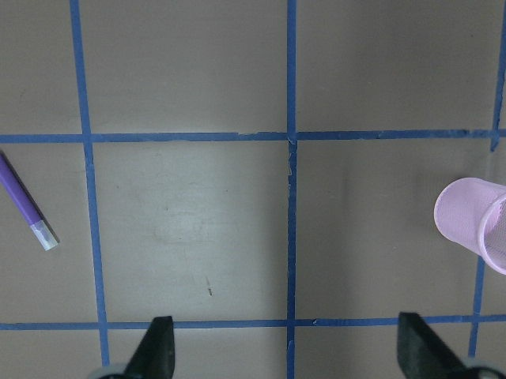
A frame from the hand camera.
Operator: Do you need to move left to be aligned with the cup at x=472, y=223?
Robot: No
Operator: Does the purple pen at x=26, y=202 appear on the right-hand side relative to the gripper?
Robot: No
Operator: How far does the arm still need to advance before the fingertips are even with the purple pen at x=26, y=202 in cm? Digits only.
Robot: 27.4
